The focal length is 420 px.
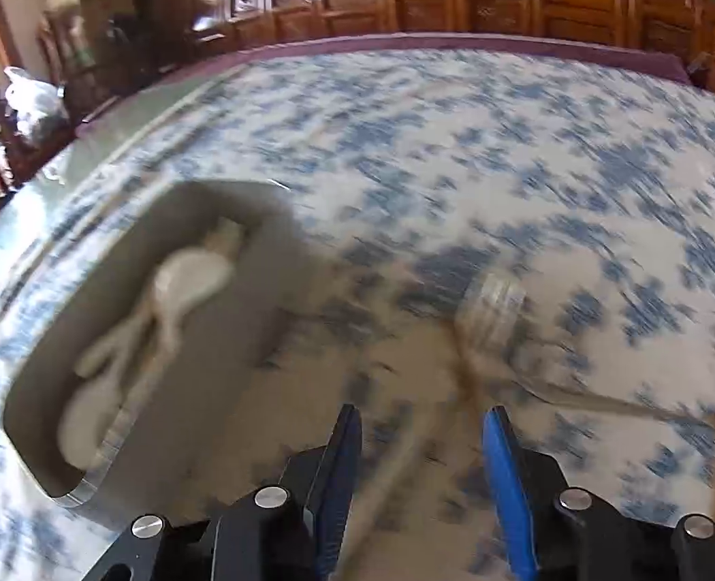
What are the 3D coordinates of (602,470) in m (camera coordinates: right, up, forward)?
(0.101, -0.076, 0.143)

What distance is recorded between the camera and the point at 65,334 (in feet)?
0.723

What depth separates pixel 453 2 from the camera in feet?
3.282

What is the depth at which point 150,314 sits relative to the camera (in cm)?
25.1

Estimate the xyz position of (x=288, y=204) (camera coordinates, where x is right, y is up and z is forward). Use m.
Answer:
(-0.039, 0.048, 0.230)

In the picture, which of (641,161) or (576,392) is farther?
(641,161)

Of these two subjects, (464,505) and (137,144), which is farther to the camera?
(137,144)

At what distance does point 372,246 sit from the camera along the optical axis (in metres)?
0.268

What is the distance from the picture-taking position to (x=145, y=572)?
0.058 m

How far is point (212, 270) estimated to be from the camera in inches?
9.85

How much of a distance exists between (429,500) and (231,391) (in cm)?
11.5

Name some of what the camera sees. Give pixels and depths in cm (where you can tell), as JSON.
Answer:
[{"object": "tray", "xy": [56, 469]}, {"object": "fork", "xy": [485, 312], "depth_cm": 21.3}]

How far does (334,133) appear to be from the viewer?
0.396m

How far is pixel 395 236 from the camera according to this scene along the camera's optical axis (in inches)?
10.61

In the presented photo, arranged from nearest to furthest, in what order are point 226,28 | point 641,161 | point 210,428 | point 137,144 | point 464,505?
point 464,505 → point 210,428 → point 641,161 → point 137,144 → point 226,28

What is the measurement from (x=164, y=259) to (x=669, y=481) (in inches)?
13.23

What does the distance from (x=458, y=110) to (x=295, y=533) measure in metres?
0.405

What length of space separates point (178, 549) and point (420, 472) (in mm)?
117
